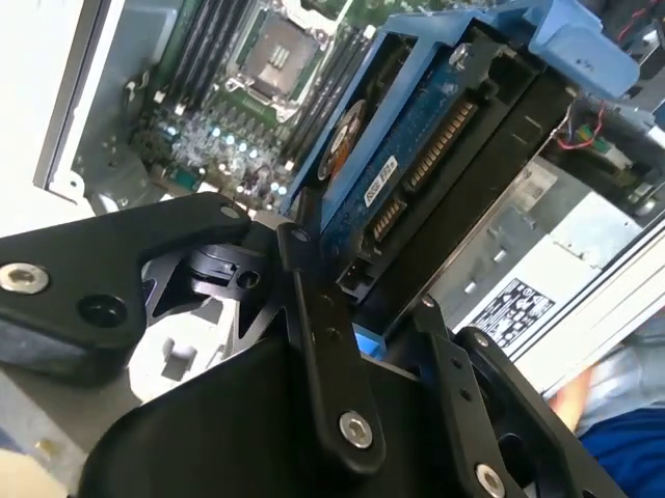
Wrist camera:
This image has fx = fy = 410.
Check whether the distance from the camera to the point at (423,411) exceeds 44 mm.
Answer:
yes
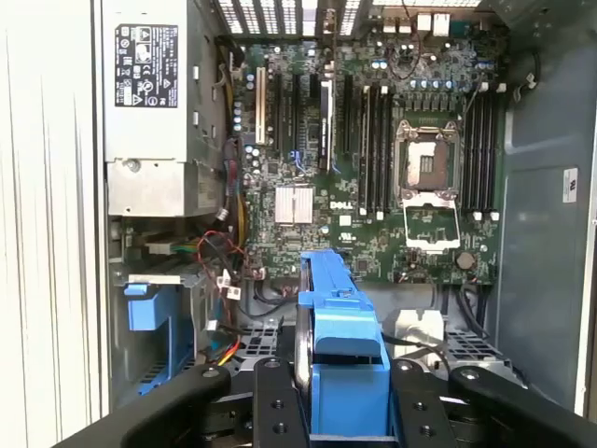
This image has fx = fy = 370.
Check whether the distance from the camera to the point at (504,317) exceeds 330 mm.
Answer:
yes
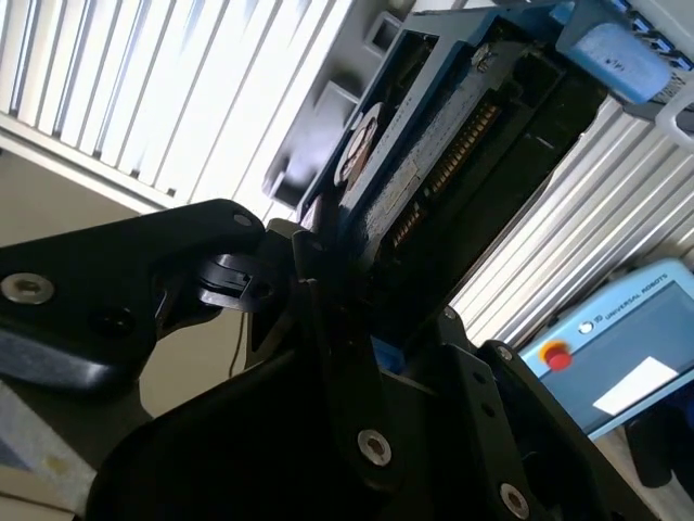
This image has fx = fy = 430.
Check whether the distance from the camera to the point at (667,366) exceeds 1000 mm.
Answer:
no
